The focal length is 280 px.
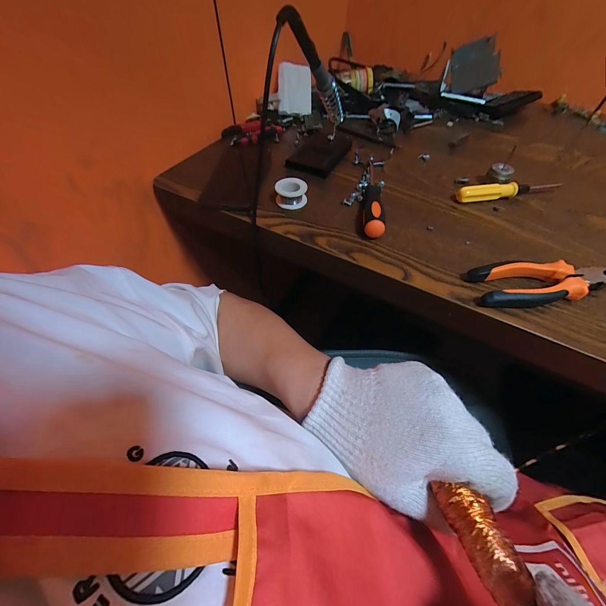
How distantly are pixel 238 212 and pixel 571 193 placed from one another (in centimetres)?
47.4

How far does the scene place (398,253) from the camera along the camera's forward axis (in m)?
0.324

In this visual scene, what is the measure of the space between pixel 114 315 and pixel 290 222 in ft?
0.766

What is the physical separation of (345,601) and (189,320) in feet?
0.723

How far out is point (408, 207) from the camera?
379 millimetres

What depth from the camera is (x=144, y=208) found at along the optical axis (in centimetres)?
44.8

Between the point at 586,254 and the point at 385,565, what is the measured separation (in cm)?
39.3

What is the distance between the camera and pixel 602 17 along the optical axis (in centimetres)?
50.1

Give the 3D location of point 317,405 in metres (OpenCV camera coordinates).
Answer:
(0.011, 0.078, 0.212)

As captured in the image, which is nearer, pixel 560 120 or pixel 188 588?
pixel 188 588

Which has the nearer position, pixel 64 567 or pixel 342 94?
pixel 64 567

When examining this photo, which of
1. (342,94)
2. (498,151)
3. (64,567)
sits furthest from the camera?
(342,94)

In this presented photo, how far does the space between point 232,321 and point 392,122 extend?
0.446 metres

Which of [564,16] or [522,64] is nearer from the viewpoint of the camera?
[564,16]

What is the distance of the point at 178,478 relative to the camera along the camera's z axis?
0.120 metres

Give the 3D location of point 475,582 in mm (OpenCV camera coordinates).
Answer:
(112, 183, 181)

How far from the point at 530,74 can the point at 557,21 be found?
0.271 feet

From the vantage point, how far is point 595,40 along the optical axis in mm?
524

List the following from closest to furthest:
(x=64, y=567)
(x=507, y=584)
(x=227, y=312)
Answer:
(x=64, y=567)
(x=507, y=584)
(x=227, y=312)

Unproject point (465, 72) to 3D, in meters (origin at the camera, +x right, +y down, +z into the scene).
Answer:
(0.310, -0.440, 0.529)

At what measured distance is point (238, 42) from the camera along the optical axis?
34.8 cm

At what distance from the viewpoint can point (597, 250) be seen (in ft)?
1.089

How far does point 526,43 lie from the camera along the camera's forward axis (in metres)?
0.553
